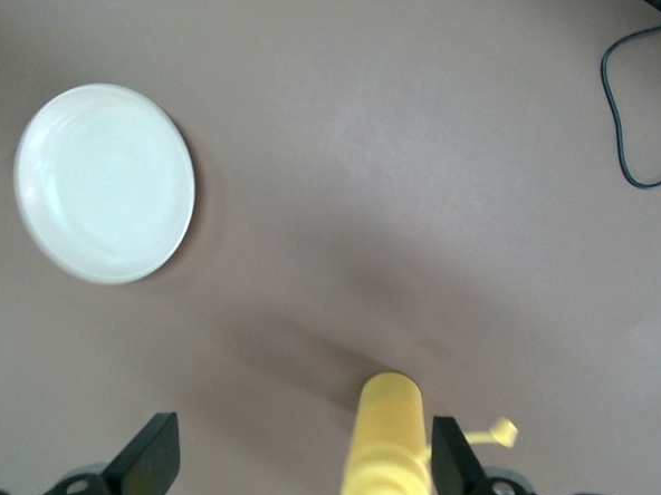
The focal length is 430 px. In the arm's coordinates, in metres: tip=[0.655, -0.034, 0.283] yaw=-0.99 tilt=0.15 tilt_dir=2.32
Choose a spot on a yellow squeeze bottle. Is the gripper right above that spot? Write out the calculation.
Yellow squeeze bottle: pixel (385, 493)
Spot straight below the gripper: (365, 288)
Gap right in the image ≈ 0.026 m
Gap up in the image ≈ -0.108 m
Image right, in the arm's axes = (cos(yaw), sin(yaw)) = (cos(-0.99), sin(-0.99)) = (0.549, -0.836)
Image up, in the arm's axes = (-sin(yaw), cos(yaw)) = (0.836, 0.549)
Move = gap right · image right + gap up · image up = 0.026 · (0.549, -0.836) + (-0.108) · (0.836, 0.549) = (-0.076, -0.081) m
New position = tip + move = (0.655, -0.034) + (-0.076, -0.081) = (0.579, -0.115) m
Length of the move = √((-0.076)² + (-0.081)²) = 0.111 m
Lined up (within 0.02 m)? 0.111 ≥ 0.02, so no
